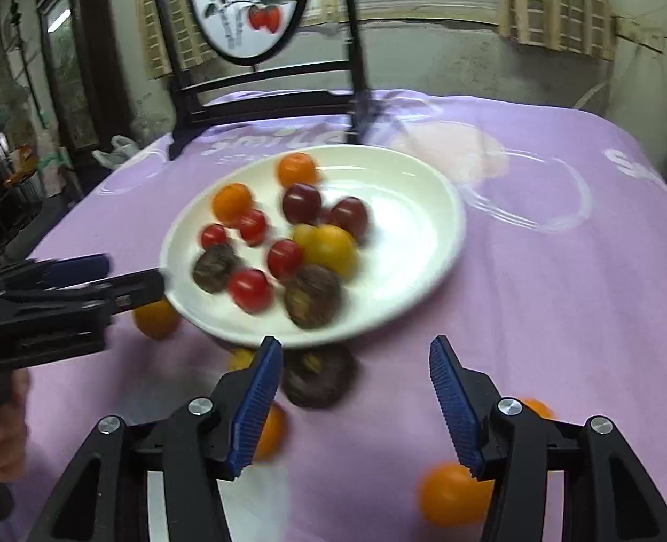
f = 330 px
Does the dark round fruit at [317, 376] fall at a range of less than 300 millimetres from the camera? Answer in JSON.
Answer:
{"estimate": true}
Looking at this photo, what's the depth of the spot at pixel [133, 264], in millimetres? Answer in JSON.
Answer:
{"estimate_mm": 314}
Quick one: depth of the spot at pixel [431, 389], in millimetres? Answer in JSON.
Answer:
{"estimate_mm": 182}
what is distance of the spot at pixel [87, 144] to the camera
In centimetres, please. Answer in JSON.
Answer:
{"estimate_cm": 127.1}
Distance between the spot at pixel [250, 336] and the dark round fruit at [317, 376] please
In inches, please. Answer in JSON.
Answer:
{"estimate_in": 1.8}
